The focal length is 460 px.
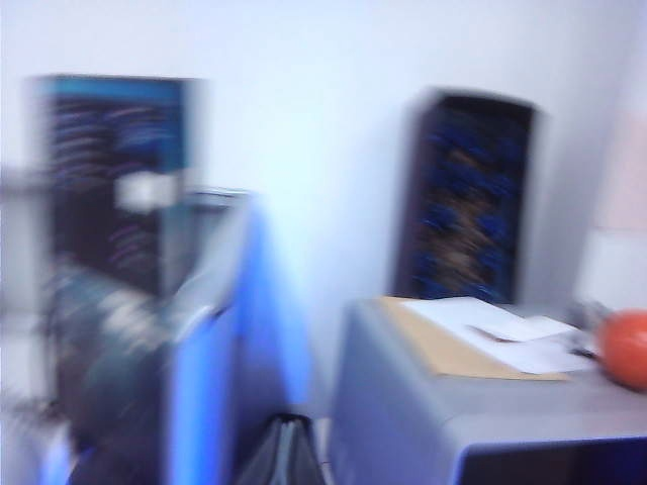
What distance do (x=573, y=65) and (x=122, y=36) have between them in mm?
849

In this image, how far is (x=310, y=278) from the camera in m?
0.964

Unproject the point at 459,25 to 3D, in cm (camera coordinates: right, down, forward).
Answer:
(24.5, -42.1, 89.0)

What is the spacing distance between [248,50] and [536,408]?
0.749 metres

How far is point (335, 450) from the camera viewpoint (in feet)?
1.972

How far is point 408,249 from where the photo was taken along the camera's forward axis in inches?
33.12

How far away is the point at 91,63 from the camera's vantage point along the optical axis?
81.5cm

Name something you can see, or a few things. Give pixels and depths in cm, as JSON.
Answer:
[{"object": "orange", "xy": [625, 348], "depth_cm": 42.9}]

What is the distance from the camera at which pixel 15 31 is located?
788 millimetres

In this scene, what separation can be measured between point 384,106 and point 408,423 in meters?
0.662

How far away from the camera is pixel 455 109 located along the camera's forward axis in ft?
2.854

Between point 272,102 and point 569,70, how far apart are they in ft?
1.946

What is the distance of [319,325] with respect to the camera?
3.247 ft

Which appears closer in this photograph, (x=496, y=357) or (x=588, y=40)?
(x=496, y=357)

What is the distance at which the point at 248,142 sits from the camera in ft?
2.899

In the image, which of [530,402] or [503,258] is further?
[503,258]

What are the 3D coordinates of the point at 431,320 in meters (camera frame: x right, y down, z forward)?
(0.123, 0.096, 0.571)
